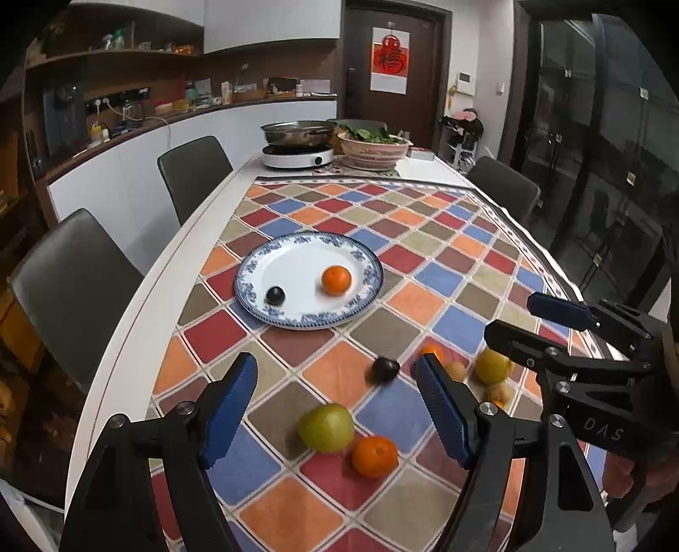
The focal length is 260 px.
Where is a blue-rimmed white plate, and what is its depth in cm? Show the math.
Position in the image: (255, 272)
Edge pixels: (234, 280), (383, 280)
Span in the image = 383 - 234 = 149 px
Actual span ≈ 21.4 cm
Depth = focal length × actual span / span in the image = 260 × 21.4 / 149 = 37.3 cm
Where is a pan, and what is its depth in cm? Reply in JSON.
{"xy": [296, 136], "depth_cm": 70.0}
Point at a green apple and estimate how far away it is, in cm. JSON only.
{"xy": [326, 428], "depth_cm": 18.5}
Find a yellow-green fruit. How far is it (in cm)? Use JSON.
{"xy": [492, 366], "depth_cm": 23.5}
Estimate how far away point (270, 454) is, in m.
0.201
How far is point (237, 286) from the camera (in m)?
0.349
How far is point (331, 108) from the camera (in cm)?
157.3
